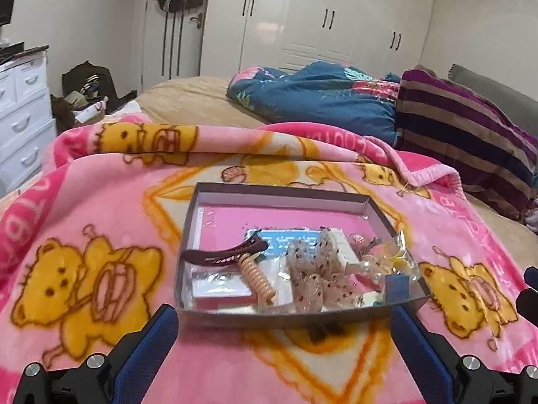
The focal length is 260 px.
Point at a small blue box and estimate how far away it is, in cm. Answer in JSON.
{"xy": [398, 285], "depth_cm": 29.5}
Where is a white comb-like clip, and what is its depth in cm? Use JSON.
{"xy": [339, 247], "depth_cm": 32.3}
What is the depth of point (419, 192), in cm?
59.0
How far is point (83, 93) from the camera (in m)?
1.26
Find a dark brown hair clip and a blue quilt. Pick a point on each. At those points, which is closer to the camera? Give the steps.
Dark brown hair clip: at (223, 253), depth ≈ 28.7 cm
Blue quilt: at (325, 93), depth ≈ 69.4 cm
Compare the depths: 28.7 < 69.4
Closer to the camera: dark brown hair clip
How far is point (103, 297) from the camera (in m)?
0.24
